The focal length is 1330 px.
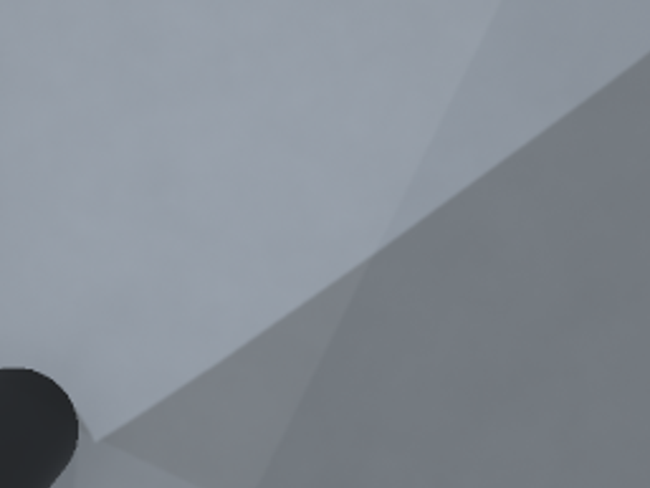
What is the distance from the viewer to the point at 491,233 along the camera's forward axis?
0.937 meters

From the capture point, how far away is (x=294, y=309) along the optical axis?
953 mm

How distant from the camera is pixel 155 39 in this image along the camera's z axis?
930 millimetres

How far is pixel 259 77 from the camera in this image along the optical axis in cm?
93.0

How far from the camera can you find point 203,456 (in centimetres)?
97.3

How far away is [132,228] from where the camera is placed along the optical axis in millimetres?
951
